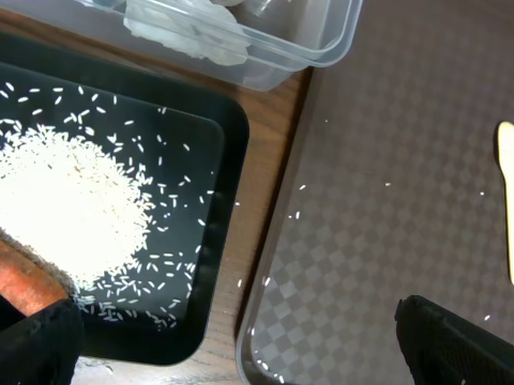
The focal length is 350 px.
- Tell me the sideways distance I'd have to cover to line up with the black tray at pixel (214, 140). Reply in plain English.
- Measured sideways from the fingers, the position of the black tray at pixel (214, 140) is 1.8 cm left.
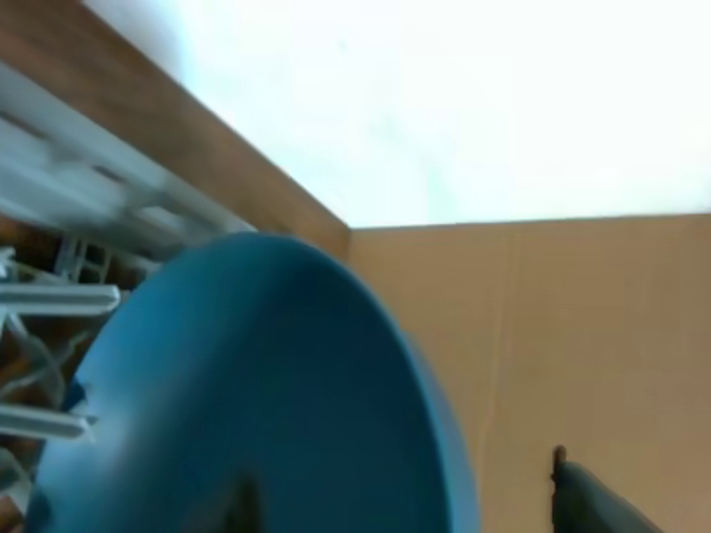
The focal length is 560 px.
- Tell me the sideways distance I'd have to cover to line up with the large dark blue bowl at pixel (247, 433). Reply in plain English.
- Measured sideways from the fingers, the position of the large dark blue bowl at pixel (247, 433) is 6.1 cm left.
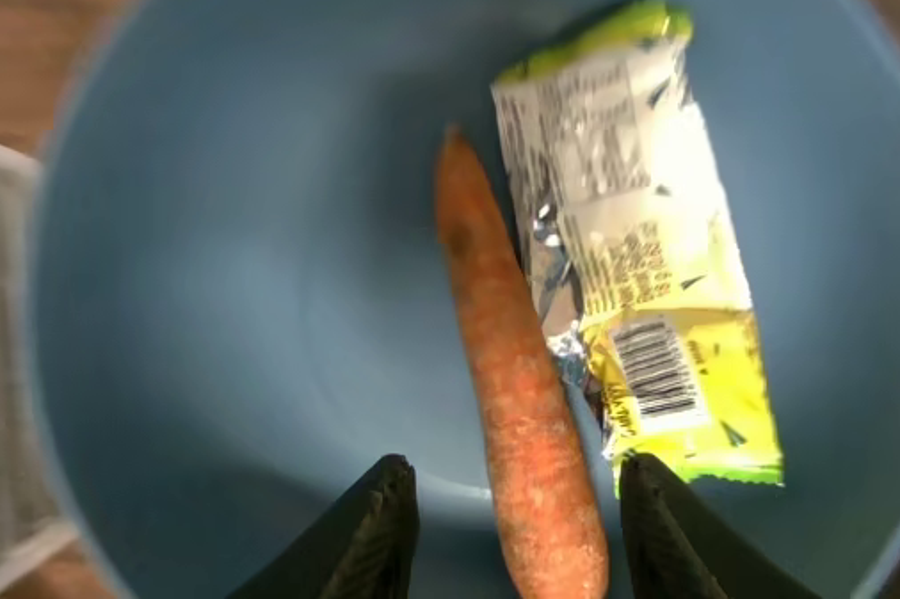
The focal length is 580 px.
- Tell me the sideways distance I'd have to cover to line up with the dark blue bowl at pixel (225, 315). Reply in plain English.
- Measured sideways from the fingers, the position of the dark blue bowl at pixel (225, 315) is 7.5 cm left.
